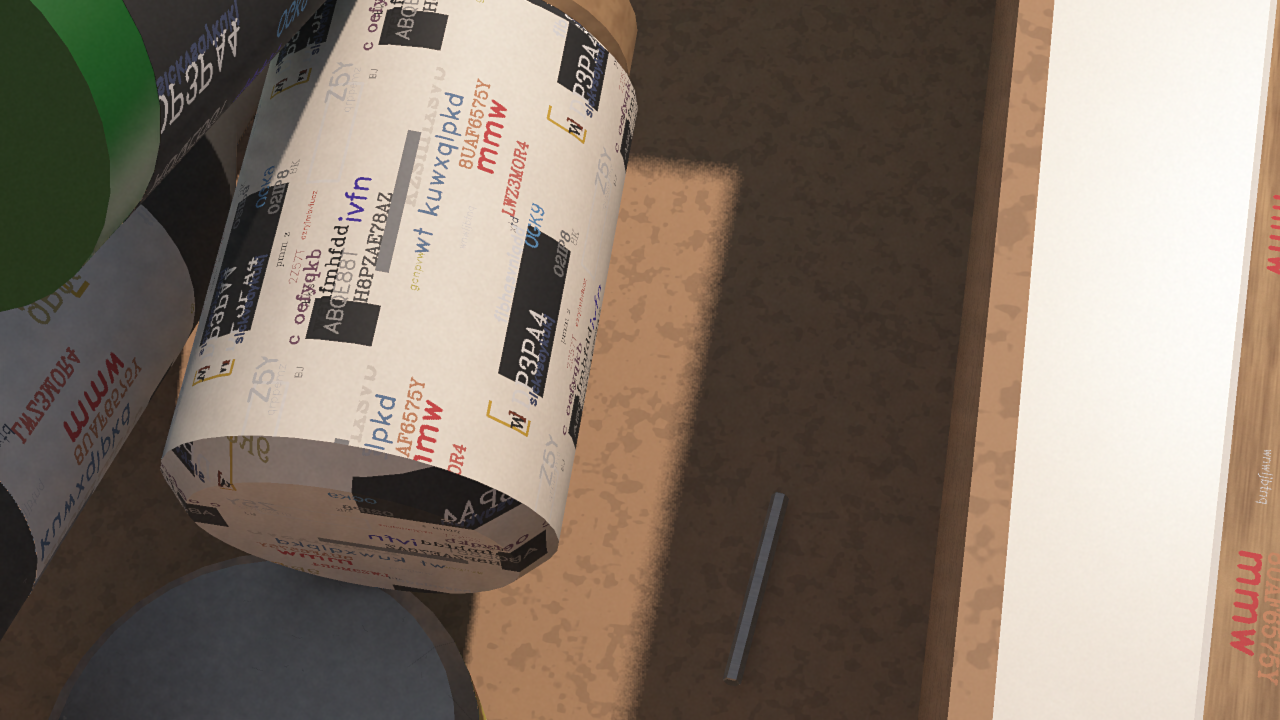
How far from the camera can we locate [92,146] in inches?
9.15

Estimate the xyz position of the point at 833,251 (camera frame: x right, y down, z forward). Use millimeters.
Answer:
(46, -26, 436)

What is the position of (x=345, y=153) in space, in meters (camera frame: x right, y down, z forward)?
(-0.052, -0.036, 0.319)

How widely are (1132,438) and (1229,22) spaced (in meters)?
0.130

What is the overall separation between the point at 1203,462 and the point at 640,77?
0.171 metres

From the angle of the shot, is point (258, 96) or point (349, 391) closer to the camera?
point (349, 391)

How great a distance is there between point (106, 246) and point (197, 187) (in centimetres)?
3.3

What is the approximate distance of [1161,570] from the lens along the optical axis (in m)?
0.389

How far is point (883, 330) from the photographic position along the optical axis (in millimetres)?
423

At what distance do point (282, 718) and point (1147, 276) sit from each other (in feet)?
0.735

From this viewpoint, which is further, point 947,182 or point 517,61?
point 947,182

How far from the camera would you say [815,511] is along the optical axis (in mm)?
399

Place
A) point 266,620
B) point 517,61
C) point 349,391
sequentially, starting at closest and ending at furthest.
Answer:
point 349,391, point 517,61, point 266,620

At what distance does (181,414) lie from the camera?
1.037ft

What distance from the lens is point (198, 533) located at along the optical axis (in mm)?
406

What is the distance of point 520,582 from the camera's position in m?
0.394

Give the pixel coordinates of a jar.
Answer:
[411, 292]

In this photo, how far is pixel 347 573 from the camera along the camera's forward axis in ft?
1.146
